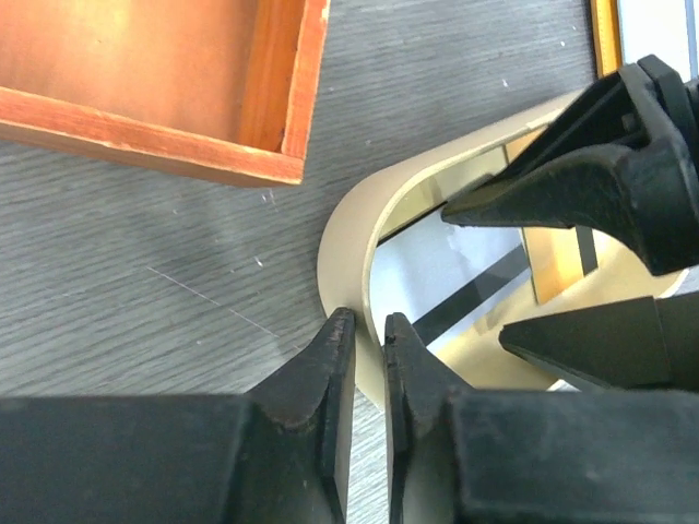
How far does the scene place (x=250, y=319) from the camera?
0.166m

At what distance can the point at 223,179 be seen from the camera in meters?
0.136

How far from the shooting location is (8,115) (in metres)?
0.090

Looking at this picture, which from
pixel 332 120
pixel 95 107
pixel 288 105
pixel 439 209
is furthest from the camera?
pixel 439 209

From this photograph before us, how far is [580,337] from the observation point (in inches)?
6.72

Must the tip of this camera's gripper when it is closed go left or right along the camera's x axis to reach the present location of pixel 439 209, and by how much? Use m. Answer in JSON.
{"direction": "right", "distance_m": 0.032}

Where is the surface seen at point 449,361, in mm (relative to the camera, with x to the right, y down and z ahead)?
(44, 43, 202)

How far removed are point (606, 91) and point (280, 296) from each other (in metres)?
0.128

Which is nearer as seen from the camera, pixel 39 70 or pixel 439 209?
pixel 39 70

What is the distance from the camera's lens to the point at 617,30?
0.230m

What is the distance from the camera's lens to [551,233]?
0.224m

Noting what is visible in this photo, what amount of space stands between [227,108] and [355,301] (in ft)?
0.240

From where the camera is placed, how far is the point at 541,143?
165 millimetres

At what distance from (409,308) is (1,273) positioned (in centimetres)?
13.3

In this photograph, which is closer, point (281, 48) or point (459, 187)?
point (281, 48)

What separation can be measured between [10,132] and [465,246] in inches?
6.19

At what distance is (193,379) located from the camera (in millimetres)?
159

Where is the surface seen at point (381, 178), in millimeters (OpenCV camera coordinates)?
(11, -29, 163)

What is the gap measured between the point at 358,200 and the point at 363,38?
0.063 metres

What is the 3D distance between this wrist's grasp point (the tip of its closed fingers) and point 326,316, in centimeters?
2.4

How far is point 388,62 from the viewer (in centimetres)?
18.0

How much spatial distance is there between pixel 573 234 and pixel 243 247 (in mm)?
165

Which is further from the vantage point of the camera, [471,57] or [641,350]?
[471,57]

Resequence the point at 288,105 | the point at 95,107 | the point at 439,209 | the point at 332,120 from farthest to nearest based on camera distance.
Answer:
the point at 439,209 → the point at 332,120 → the point at 95,107 → the point at 288,105

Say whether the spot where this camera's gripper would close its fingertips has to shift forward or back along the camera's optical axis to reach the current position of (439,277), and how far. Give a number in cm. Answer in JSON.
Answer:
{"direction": "forward", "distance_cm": 4.7}

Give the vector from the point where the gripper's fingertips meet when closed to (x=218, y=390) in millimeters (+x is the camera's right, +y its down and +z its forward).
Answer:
(-50, 25, 15)

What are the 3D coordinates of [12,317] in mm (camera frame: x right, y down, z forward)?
(-93, 15, 134)
